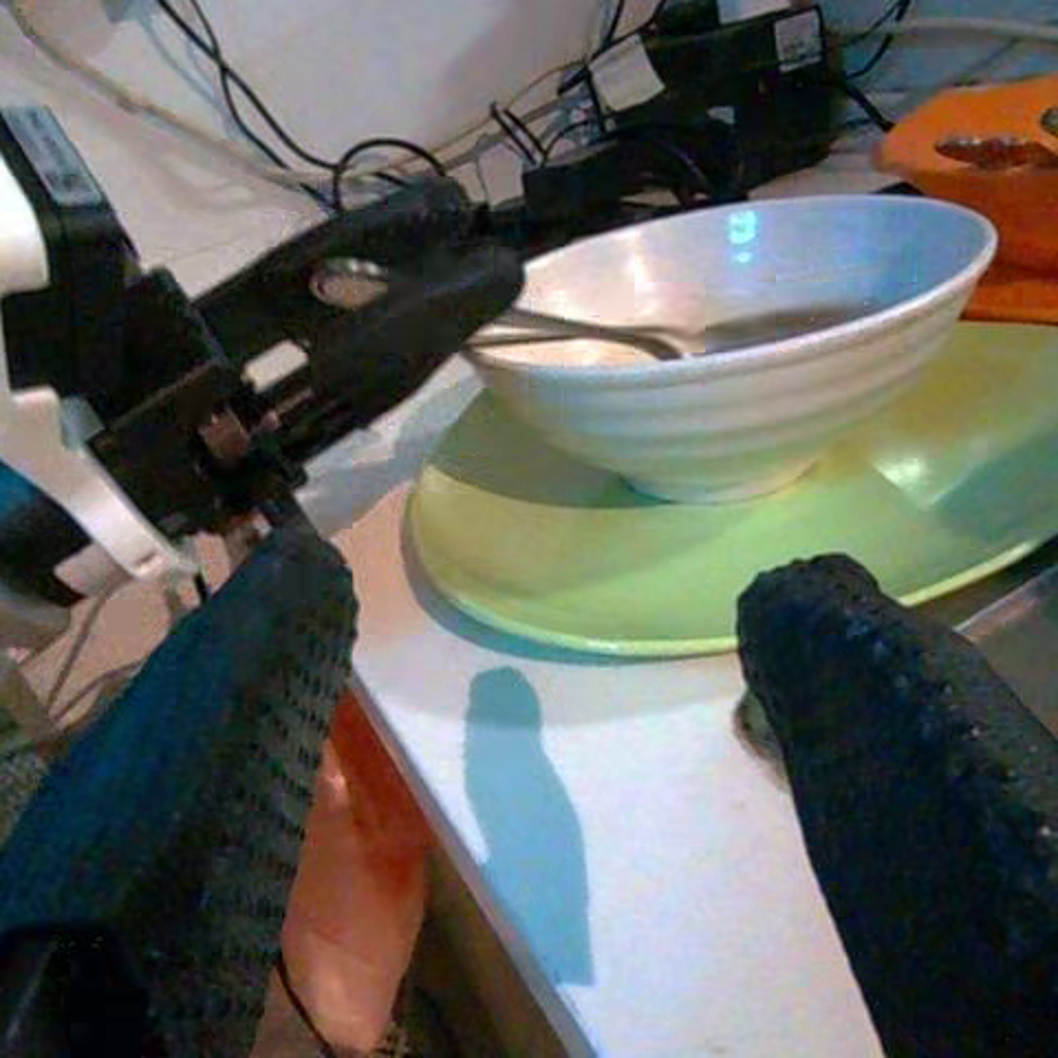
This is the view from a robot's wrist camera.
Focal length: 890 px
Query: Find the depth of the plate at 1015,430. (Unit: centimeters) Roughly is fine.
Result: 25
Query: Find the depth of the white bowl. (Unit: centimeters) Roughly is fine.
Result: 28
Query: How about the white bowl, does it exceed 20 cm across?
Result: no
